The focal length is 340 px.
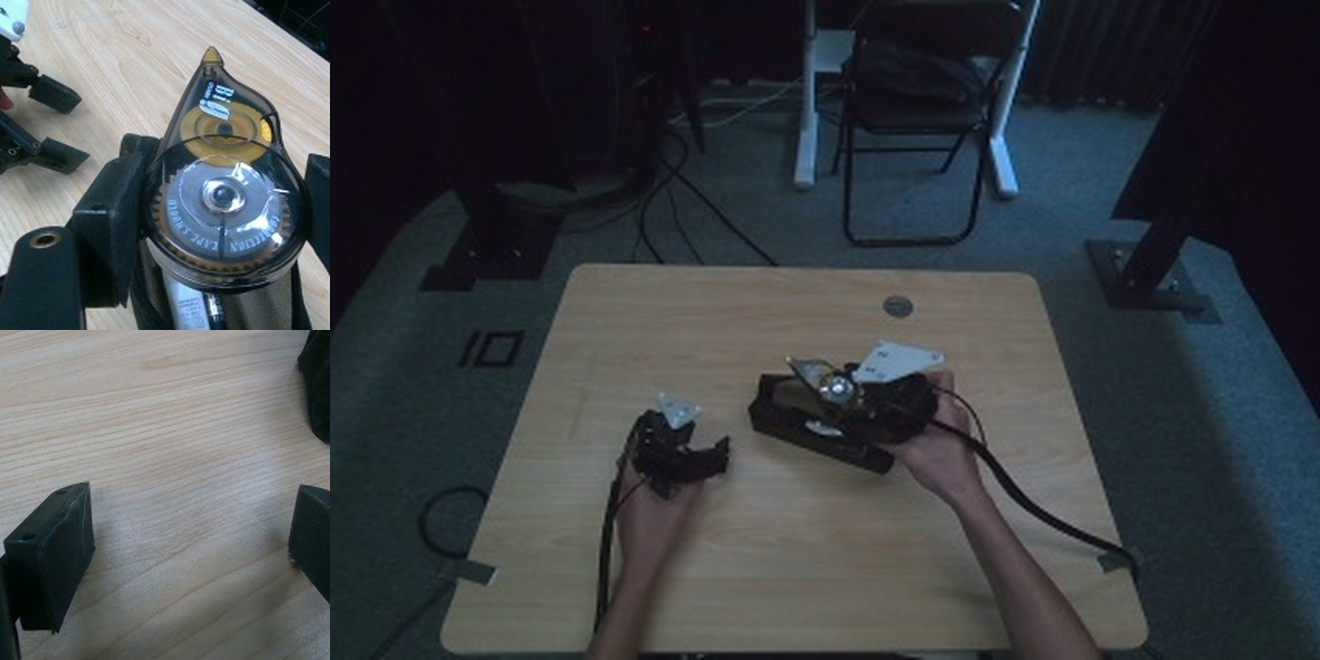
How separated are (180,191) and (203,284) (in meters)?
0.024

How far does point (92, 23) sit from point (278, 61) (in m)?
0.239

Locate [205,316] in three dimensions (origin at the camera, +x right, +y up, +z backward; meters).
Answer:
(0.025, -0.092, -0.203)

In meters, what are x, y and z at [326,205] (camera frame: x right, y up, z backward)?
(0.041, -0.010, -0.083)

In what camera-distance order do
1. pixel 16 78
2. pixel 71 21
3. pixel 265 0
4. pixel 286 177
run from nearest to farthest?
1. pixel 286 177
2. pixel 16 78
3. pixel 71 21
4. pixel 265 0

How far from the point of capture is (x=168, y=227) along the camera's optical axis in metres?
0.088

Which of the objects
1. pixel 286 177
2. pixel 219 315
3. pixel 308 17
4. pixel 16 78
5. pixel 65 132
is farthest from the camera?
pixel 308 17

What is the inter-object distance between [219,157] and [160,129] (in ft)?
0.784

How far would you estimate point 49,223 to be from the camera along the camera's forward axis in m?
0.257

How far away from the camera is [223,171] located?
90 millimetres

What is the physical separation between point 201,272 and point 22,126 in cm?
27.7

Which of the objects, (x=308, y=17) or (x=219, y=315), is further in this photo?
(x=308, y=17)

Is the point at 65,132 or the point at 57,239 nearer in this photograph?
the point at 57,239

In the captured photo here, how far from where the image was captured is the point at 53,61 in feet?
1.237

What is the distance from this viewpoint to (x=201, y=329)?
7.79 inches

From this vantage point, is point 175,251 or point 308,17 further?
point 308,17

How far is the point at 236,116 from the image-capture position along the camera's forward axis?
0.102 meters

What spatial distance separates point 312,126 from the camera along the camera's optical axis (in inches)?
13.77

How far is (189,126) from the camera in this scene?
100mm

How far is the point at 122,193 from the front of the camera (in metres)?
0.078

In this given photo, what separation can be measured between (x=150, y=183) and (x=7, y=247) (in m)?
0.192

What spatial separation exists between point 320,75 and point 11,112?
35.3cm

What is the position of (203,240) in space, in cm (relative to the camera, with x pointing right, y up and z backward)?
(1.0, -1.9, -8.5)
